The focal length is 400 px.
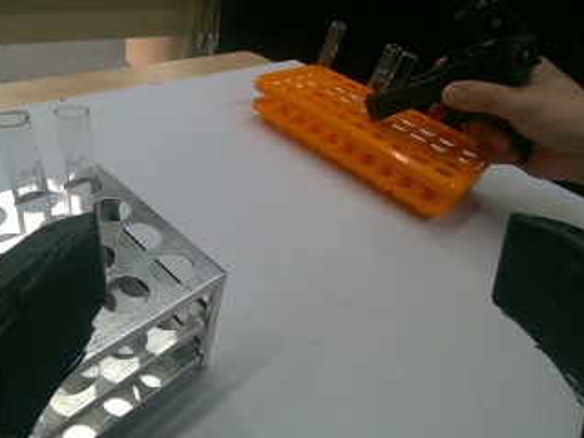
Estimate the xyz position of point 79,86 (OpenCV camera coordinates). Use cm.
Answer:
(-26.1, -16.2, 46.3)

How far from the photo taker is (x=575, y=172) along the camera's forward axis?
0.356m

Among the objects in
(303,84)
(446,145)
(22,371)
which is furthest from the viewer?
(303,84)

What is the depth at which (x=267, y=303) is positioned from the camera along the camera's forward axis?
258 millimetres

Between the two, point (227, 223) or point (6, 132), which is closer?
point (6, 132)

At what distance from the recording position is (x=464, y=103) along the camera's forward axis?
33.5 centimetres

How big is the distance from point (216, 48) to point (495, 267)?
56.02 inches

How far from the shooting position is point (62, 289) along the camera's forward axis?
69 mm

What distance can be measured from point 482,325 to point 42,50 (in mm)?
2476

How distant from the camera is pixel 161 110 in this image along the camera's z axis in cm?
42.4

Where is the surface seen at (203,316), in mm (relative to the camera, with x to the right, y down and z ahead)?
(-42, 46, 186)

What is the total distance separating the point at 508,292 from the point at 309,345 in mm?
166

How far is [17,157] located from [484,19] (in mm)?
347

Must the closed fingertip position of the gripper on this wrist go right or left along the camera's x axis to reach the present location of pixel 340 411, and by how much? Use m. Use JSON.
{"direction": "right", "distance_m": 0.026}

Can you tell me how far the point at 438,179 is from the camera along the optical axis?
1.145 ft

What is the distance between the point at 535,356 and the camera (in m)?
0.282

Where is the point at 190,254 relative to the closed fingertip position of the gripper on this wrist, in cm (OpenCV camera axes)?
(-4.5, 1.4, 6.1)

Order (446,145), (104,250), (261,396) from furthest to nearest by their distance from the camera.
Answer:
(446,145), (261,396), (104,250)

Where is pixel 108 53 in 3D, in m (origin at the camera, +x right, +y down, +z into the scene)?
(-1.043, -0.941, 2.162)

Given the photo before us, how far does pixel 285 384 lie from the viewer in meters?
0.217

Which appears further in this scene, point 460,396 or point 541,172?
point 541,172

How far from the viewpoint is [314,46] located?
1.339 meters

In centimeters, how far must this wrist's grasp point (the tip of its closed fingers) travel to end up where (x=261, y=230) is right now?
20.2

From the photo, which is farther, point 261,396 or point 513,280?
point 261,396

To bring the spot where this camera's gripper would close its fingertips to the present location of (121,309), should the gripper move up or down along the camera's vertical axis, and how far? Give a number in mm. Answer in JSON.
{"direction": "down", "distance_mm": 32}

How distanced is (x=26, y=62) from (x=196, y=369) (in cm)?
226.3

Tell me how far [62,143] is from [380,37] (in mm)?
1159
